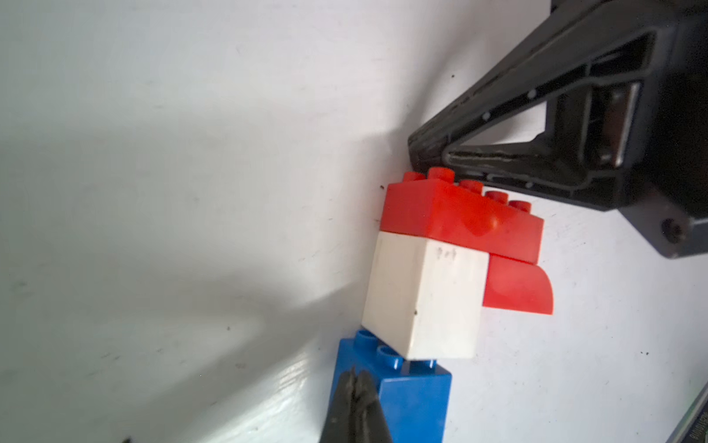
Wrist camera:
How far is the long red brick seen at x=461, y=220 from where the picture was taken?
108 mm
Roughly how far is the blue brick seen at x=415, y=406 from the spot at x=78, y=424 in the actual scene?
101 mm
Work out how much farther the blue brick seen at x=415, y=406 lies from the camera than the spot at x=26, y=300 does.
23 mm
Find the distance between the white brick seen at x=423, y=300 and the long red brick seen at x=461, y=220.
30 mm
